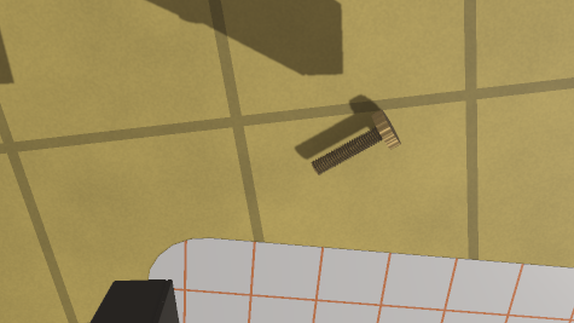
What's the range from the camera to the bolt at pixel (360, 144)?
A. 8 centimetres
B. 14 centimetres
B
Give the depth of point (261, 0) relative to the camera.
A. 13 centimetres
B. 7 centimetres
C. 27 centimetres
A
In this photo, does point (365, 312) lie less than 12 centimetres from the point the shot was taken from?
A. No
B. Yes
A
Estimate the camera's range to point (434, 166).
A. 24 centimetres
B. 9 centimetres
C. 6 centimetres
D. 15 centimetres
D
Estimate, in the real 3D scene, the distance from the bolt at pixel (360, 144) to point (423, 97).
A. 3 centimetres
B. 2 centimetres
B
Where along the depth axis is point (423, 97), counting from the camera?
A. 25 centimetres
B. 14 centimetres
B
